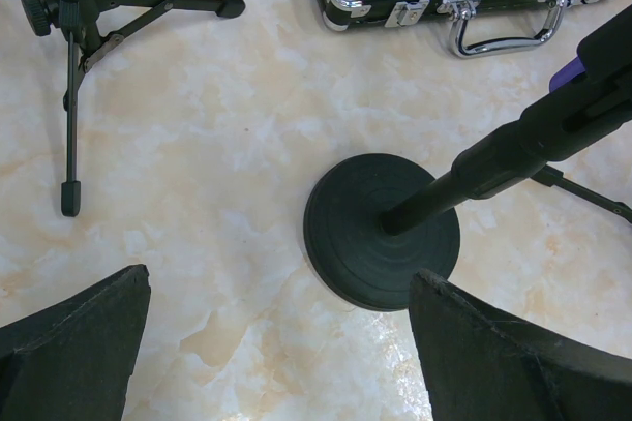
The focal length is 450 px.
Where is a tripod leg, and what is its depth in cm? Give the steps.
Pixel: (70, 190)
Edges: (70, 32), (70, 216)
Size in pixels = 216 - 32 = 184 px
Actual size ~ 10.6 cm
Distance from the camera = focal length * actual size / size in pixels = 450 * 10.6 / 184 = 25.9 cm
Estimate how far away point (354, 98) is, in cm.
33.8
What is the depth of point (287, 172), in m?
0.313
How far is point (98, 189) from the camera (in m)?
0.287
